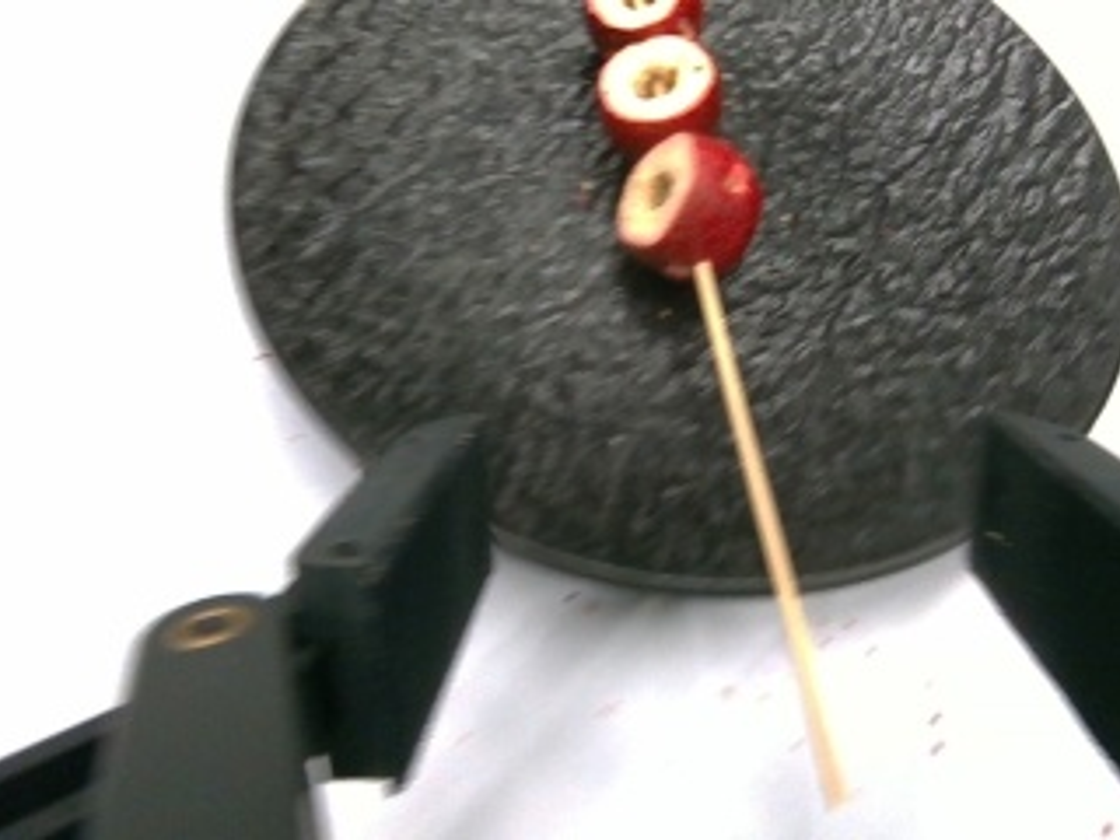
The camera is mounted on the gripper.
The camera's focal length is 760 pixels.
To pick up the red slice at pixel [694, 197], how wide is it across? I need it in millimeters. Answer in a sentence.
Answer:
The width across the red slice at pixel [694, 197] works out to 31 mm.
